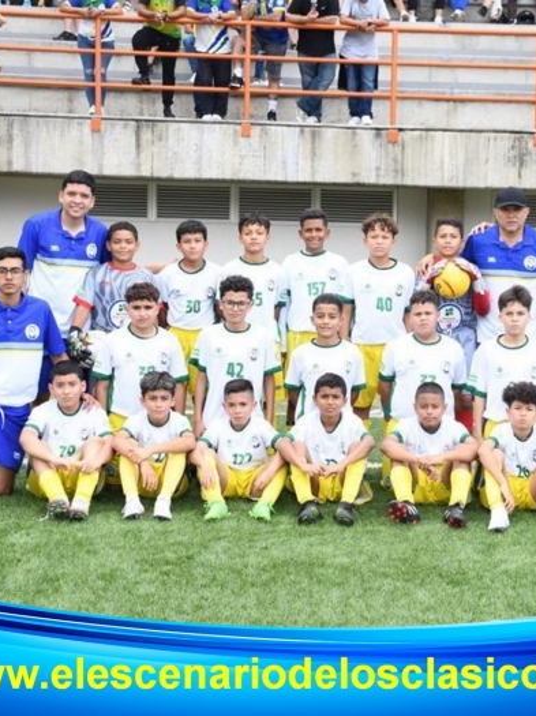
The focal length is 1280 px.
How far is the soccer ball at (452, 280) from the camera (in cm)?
855.5
